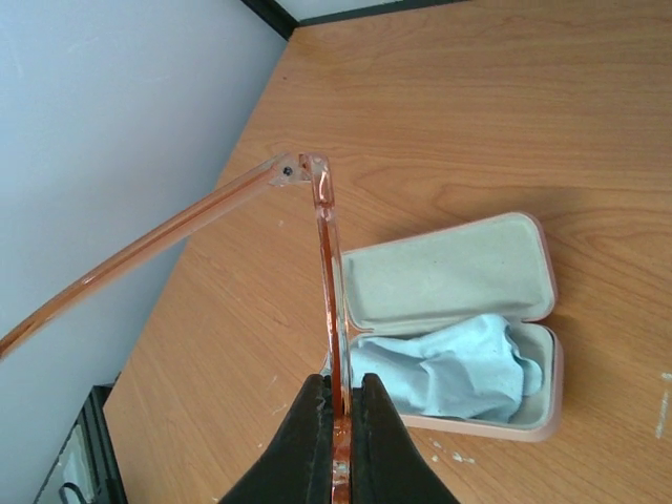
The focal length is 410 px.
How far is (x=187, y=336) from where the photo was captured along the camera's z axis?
0.567 m

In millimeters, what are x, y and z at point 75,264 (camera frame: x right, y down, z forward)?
(-420, 23, 656)

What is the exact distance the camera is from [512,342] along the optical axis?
250 millimetres

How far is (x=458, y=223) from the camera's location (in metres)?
0.330

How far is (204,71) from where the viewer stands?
2.218 feet

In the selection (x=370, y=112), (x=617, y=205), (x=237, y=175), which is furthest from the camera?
(x=237, y=175)

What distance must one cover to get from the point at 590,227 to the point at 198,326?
47.0 centimetres

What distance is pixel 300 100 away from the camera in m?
0.570

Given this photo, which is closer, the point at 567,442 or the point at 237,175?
the point at 567,442

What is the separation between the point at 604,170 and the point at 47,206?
0.699 meters

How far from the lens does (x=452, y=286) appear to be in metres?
0.299

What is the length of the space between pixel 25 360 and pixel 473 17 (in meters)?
0.802

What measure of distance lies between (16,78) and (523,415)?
2.288ft

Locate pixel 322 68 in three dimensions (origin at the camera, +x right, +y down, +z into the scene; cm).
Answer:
(-1.7, -24.7, 55.8)

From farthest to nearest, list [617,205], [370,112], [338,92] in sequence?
[338,92] > [370,112] > [617,205]

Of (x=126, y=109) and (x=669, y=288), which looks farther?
(x=126, y=109)

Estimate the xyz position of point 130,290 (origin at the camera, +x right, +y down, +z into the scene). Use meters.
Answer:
(-0.361, 0.071, 0.721)

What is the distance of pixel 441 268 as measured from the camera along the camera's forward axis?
0.988 feet

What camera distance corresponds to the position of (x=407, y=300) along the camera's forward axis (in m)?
0.324

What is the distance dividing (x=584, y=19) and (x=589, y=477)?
319 millimetres

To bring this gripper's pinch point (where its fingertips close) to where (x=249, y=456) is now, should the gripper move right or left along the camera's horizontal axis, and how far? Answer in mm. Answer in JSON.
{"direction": "left", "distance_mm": 87}

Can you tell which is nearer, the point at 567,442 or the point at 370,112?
the point at 567,442

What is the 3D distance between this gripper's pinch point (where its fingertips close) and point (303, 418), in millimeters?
27

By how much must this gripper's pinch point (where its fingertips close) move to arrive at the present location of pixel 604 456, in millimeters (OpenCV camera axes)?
(143, 78, 123)

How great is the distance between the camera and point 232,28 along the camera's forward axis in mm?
681

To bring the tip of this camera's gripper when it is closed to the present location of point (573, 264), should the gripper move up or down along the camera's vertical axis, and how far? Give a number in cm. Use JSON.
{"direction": "up", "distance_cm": 2.4}

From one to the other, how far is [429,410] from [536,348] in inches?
2.92
